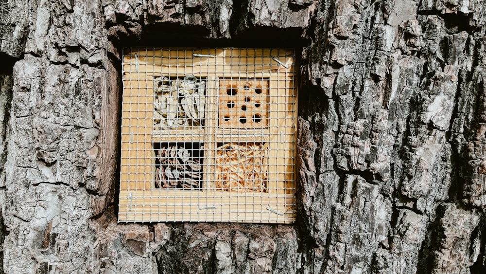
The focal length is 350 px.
What's the depth to the drilled hole block at (243, 104)? Round it. Reply in plain English.

Its depth is about 33 cm.

Q: distance between the straw bundle at (242, 167) and the drilled hole block at (243, 104)? Round it. Reply in plain English.

Estimated: 6 cm.

Tell me the distance between the bee house at (207, 135) and the square compartment at (179, 102). Round it. Reply in plain English.

~4 cm

How far is the point at (408, 181) to the point at (145, 52)? Round it. Reply in plain English.

Looks like 25 cm.

How far into the scene is the point at (252, 158), counting from the camera? Round it. Reply in plain English.

33 cm, roughly.

How much distance lies between the point at (160, 101) and the point at (252, 158), point to point? Round it. Reply in plain English.

About 10 cm apart.

